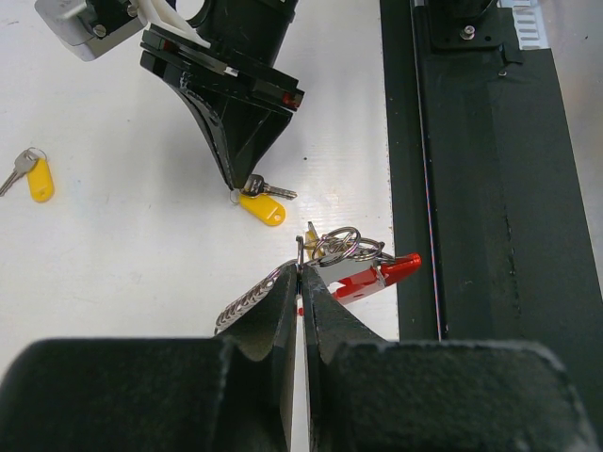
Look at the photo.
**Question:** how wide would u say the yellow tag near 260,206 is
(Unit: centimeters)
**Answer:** Probably around 2.1 cm.

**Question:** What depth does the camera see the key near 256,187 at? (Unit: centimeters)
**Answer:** It's about 33.9 cm away.

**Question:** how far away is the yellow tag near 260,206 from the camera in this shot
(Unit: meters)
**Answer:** The yellow tag near 260,206 sits about 0.335 m away.

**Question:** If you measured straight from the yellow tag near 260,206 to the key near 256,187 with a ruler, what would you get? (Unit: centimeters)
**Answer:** 1.8 cm or so.

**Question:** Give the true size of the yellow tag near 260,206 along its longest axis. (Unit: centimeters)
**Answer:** My estimate is 3.9 cm.

